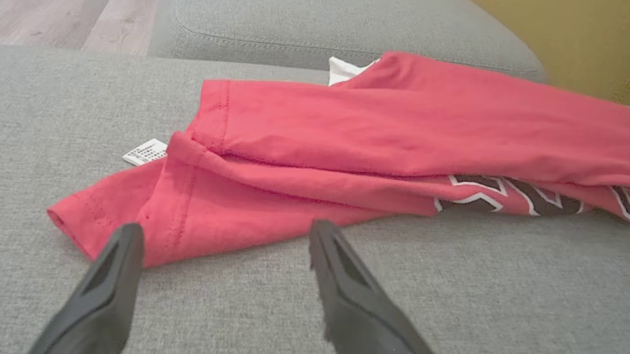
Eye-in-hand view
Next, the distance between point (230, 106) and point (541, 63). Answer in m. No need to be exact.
0.64 meters.

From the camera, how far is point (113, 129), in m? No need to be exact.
0.24 meters.

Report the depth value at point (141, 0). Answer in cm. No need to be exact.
153 centimeters.

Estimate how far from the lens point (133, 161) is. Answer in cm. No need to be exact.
22 centimeters.

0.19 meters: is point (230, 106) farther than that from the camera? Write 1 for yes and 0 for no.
1

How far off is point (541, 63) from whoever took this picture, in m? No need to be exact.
0.74 meters.

